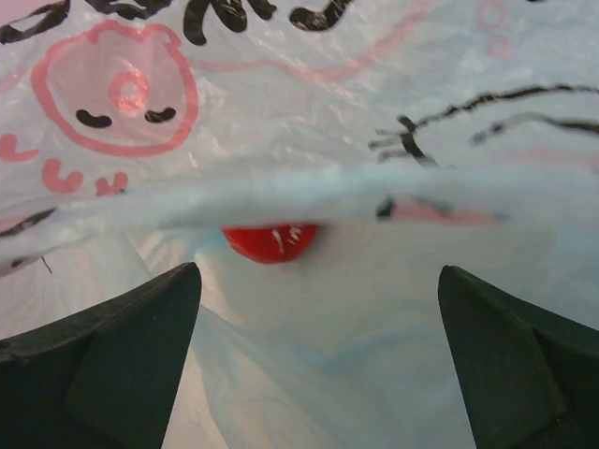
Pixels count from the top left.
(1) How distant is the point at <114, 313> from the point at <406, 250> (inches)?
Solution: About 5.9 inches
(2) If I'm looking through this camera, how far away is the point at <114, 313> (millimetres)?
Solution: About 99 millimetres
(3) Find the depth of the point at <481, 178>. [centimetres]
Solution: About 19.2 centimetres
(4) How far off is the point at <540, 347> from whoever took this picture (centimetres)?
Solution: About 7.7 centimetres
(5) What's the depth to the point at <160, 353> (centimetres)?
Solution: About 11.5 centimetres
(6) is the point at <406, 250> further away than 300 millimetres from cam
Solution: No
